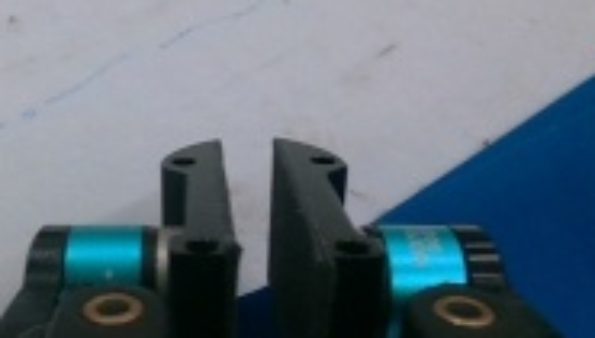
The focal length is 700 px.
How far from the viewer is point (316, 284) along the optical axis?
8.0cm

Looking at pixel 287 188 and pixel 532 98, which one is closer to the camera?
pixel 287 188

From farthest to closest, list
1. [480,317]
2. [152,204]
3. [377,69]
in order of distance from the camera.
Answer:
[377,69] > [152,204] > [480,317]

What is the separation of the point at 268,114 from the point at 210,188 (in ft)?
0.175

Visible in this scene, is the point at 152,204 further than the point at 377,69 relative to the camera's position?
No

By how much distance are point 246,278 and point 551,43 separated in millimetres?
107

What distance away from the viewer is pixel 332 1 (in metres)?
0.164

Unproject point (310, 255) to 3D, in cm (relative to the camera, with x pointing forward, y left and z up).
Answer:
(8.1, -0.1, -1.0)

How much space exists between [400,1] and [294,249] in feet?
0.319

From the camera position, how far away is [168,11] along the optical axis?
149mm

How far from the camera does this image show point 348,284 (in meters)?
0.078

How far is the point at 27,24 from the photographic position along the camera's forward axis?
13.7cm

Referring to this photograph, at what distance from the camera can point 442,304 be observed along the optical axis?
0.250 ft

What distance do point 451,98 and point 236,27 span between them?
0.158ft

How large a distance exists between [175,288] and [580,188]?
3.34 inches

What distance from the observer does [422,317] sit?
2.90 inches

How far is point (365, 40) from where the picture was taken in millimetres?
159

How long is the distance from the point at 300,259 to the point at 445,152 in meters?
0.068

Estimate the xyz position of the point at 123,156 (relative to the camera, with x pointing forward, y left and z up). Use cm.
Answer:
(12.5, 3.2, 0.2)

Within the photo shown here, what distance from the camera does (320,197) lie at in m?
0.088

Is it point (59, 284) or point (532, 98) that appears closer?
point (59, 284)

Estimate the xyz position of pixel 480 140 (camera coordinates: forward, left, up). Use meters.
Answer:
(0.151, -0.037, 0.006)

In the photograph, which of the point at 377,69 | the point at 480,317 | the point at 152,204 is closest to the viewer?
the point at 480,317
